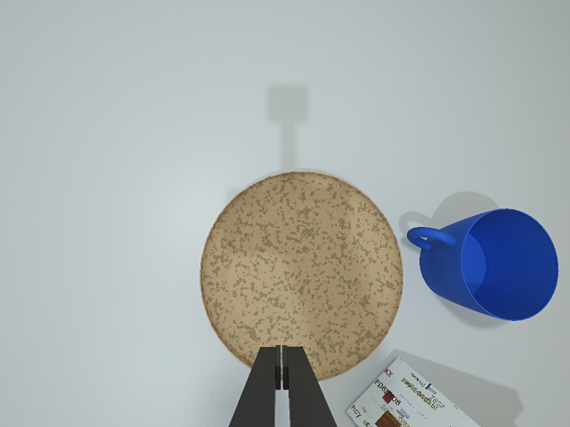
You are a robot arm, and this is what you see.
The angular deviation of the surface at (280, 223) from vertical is 90°.
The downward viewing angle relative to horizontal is 77°.
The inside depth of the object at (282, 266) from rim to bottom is 2.2 centimeters.
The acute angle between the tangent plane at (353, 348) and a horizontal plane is 35°.
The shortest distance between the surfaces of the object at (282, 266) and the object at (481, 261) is 1.0 centimeters.
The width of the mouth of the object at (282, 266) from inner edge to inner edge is 19.9 centimeters.
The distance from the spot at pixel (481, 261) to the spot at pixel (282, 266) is 22.6 centimeters.
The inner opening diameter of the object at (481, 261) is 9.8 centimeters.
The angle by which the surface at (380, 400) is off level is 54°.
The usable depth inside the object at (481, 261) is 8.0 centimeters.
